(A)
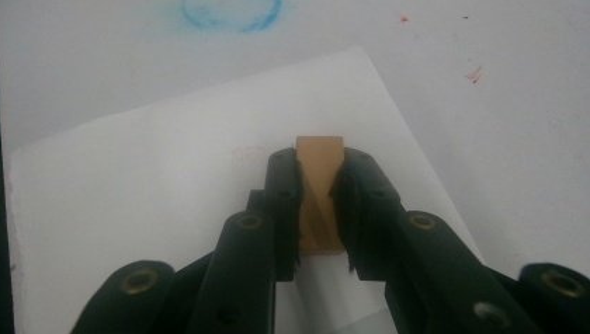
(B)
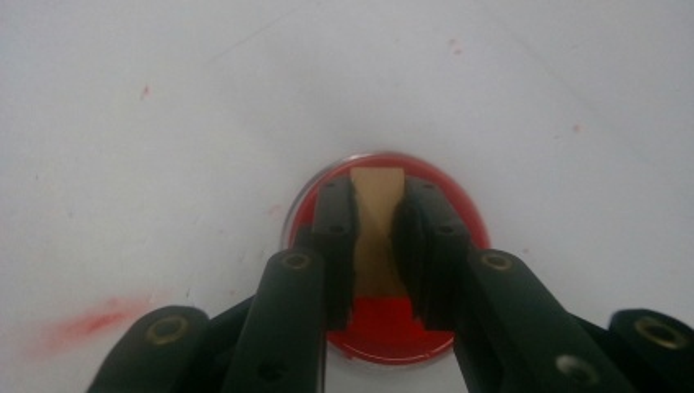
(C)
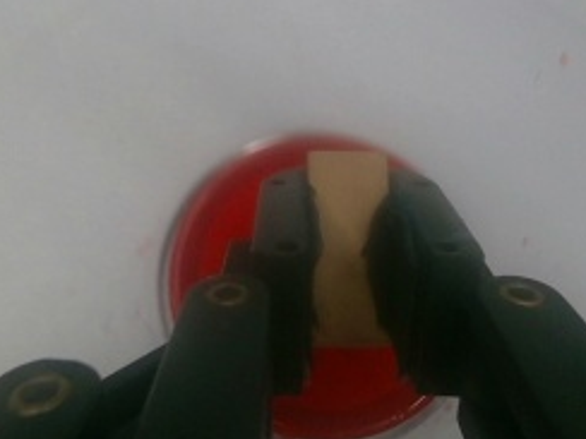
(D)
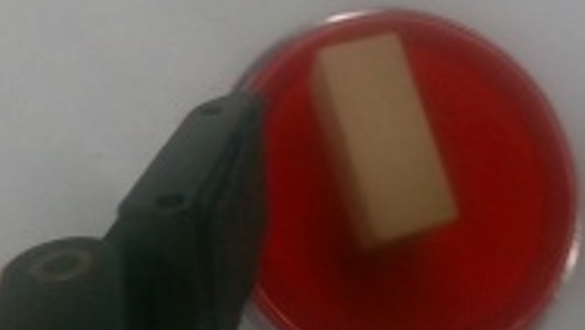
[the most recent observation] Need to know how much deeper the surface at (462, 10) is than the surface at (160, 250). About 9 cm
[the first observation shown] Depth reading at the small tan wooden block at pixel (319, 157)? About 10 cm
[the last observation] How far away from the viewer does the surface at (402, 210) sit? About 11 cm
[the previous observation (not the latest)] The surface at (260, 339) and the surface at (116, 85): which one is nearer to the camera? The surface at (260, 339)
